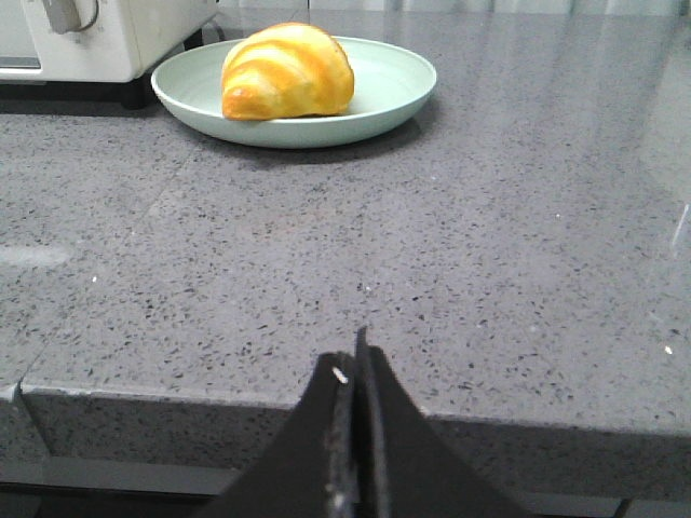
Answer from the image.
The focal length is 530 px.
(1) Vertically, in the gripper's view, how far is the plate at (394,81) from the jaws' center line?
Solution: Up: 4.6cm
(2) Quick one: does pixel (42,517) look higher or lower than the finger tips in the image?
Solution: Lower
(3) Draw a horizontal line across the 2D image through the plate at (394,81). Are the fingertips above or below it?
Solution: Below
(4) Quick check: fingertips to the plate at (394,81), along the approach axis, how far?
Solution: Around 32.9cm
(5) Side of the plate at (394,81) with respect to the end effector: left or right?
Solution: Right
